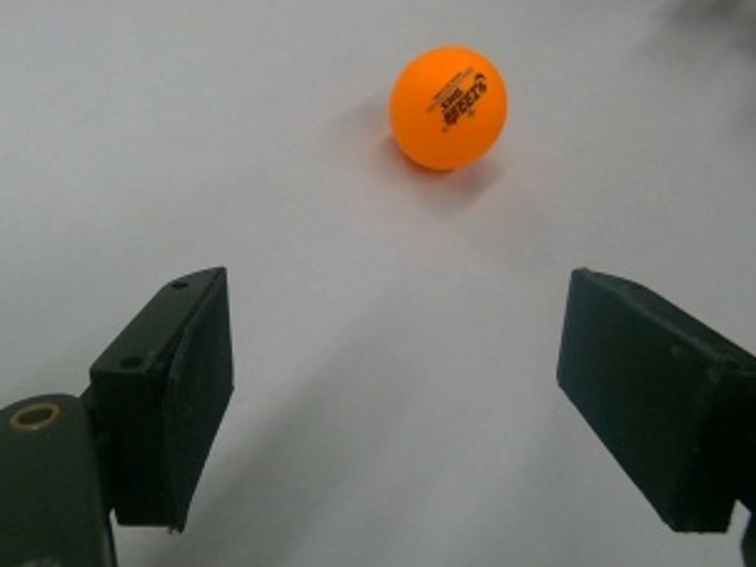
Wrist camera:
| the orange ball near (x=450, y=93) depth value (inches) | 7 |
